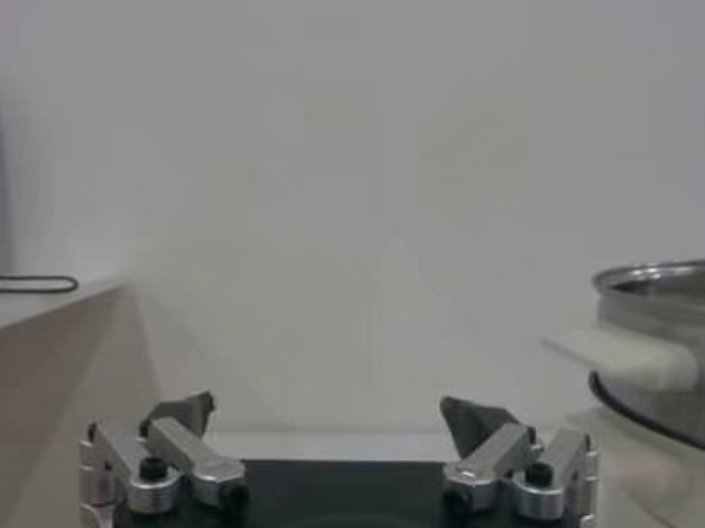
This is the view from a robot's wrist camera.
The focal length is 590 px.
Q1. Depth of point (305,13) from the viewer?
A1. Roughly 686 millimetres

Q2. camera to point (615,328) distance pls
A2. Roughly 363 millimetres

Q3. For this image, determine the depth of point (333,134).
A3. Roughly 693 millimetres

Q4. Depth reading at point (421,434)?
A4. Roughly 697 millimetres

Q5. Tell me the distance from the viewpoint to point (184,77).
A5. Roughly 696 millimetres

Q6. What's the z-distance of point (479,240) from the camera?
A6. Roughly 694 millimetres

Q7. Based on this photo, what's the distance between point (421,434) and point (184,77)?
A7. Roughly 513 millimetres

